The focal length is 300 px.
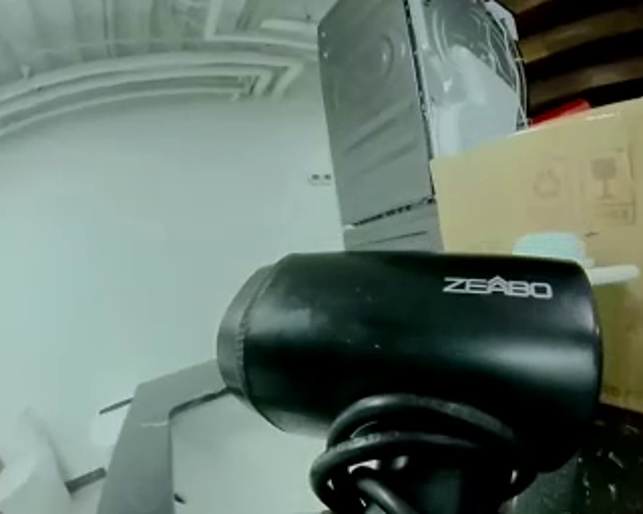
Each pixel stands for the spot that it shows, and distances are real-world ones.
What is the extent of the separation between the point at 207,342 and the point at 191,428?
2.051 meters

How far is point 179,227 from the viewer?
7.741 ft

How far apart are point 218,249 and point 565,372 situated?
255.4 cm

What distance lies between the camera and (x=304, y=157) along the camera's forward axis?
9.176 feet

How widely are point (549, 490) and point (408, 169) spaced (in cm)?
81.6

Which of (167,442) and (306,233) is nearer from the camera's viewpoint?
(167,442)

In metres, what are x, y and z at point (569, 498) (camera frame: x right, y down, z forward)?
(0.171, 0.165, 0.120)

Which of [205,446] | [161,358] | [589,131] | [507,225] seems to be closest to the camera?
[589,131]

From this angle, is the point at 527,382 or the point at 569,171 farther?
the point at 569,171

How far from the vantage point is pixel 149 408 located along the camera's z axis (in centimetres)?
52.2

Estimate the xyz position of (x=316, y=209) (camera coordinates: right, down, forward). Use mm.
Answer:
(-48, -410, 2813)

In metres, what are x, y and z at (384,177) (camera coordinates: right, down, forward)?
(0.178, -0.241, 0.931)

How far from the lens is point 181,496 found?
27.2cm

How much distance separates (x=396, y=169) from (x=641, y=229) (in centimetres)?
73.2

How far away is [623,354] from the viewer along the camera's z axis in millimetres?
196

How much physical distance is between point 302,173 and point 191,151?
887mm

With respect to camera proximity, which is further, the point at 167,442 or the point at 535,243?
the point at 167,442

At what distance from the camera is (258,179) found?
2635 millimetres

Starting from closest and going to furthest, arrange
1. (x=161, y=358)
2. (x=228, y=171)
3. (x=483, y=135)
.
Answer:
(x=483, y=135) → (x=161, y=358) → (x=228, y=171)

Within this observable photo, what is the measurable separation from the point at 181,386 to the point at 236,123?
2.387 metres

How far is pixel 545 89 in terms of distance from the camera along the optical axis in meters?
1.594

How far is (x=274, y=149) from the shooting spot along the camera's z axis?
2.695 metres

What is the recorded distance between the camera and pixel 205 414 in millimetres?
478
